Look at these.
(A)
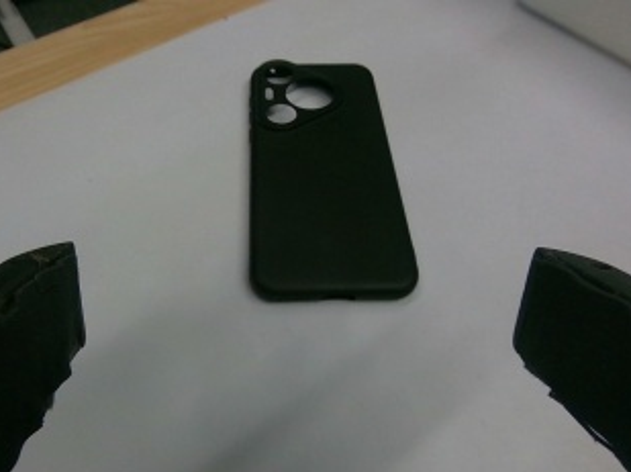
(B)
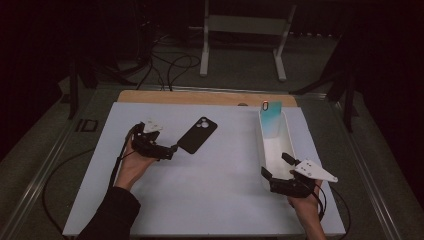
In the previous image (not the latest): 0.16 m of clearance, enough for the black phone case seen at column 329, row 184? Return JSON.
{"result": true}

